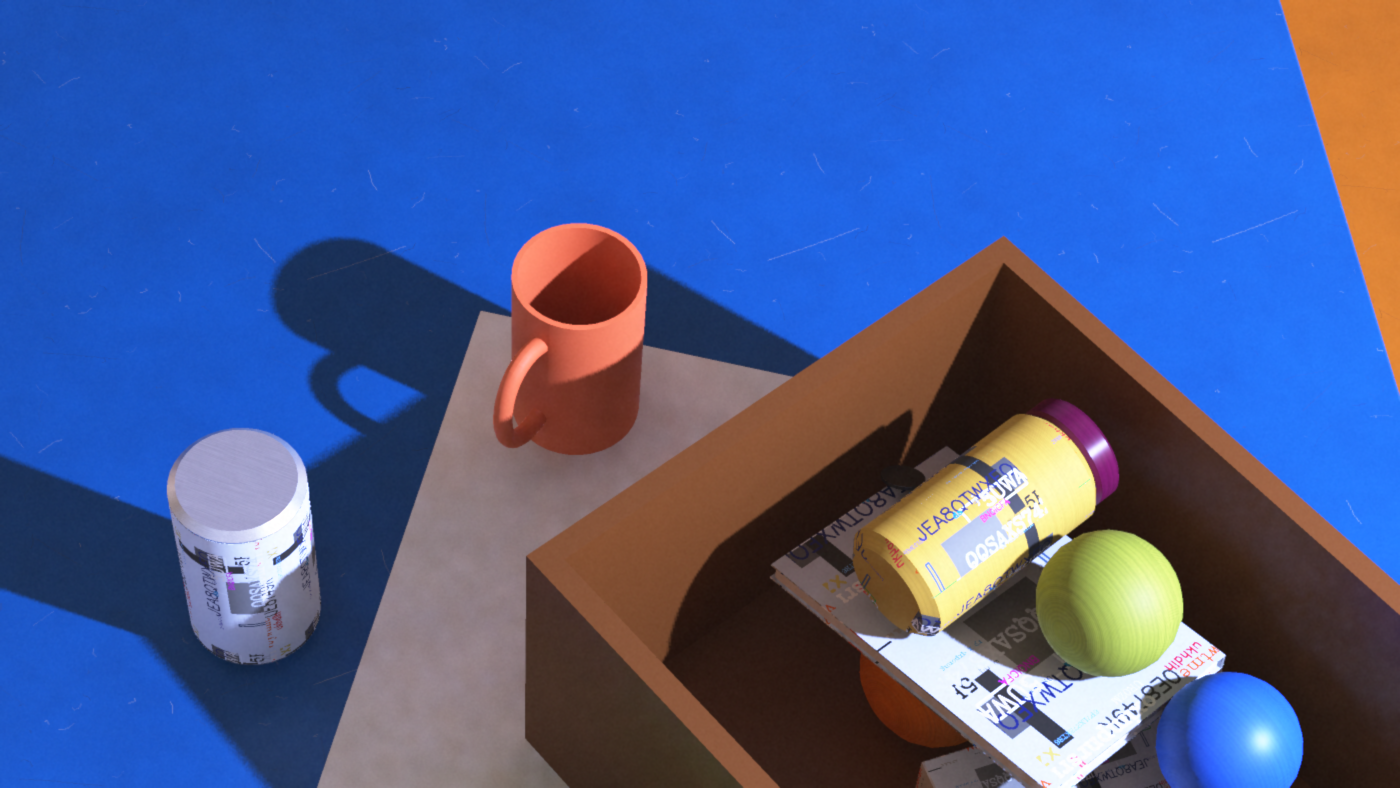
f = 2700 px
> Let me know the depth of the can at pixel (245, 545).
127 centimeters
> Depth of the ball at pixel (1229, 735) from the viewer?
122 centimeters
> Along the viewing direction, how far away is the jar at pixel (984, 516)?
125 centimeters
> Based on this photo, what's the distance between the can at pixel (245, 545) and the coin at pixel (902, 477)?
33 centimeters
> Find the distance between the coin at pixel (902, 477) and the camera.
135 centimeters
